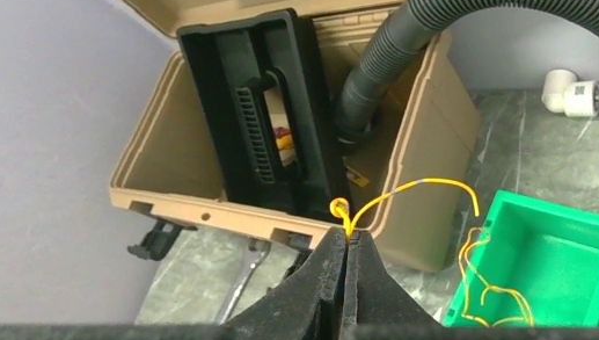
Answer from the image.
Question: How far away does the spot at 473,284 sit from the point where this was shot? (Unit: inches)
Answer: Roughly 17.4 in from the viewpoint.

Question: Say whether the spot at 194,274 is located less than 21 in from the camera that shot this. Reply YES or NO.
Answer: NO

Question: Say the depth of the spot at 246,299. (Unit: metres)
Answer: Close to 0.711 m.

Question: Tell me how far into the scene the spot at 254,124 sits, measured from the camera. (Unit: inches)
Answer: It's 24.4 in away.

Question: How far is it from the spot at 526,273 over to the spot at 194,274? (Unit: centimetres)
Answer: The distance is about 50.6 cm.

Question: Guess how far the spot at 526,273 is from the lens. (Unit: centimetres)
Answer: Roughly 48.0 cm.

